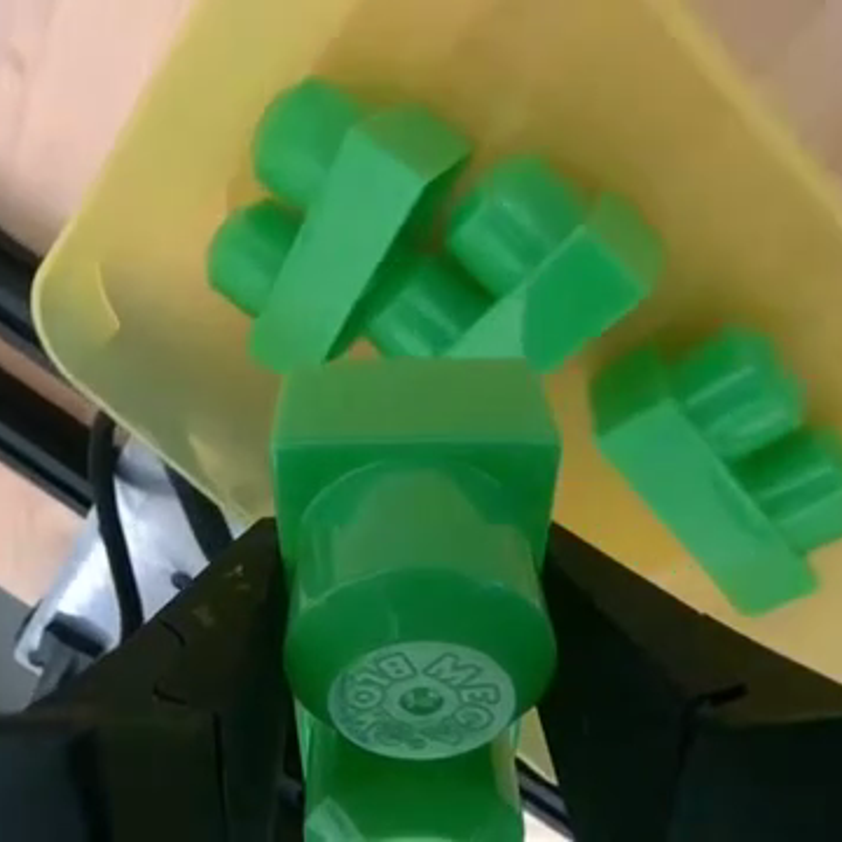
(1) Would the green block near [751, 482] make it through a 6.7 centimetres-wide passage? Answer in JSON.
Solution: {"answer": true}
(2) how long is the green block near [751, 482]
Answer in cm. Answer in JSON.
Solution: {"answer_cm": 5.9}
